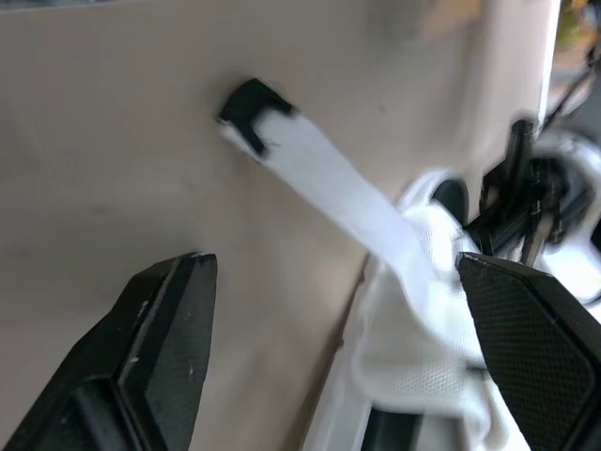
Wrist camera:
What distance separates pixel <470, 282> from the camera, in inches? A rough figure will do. Maybe 4 inches.
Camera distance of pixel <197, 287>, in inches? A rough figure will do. Around 3 inches.
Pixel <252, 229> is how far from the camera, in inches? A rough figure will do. About 4 inches.
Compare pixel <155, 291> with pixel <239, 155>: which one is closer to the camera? That would be pixel <155, 291>.
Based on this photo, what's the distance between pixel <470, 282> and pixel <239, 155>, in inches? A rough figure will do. ~3 inches
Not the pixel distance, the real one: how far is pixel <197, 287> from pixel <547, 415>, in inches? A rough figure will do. Roughly 3 inches in a straight line.
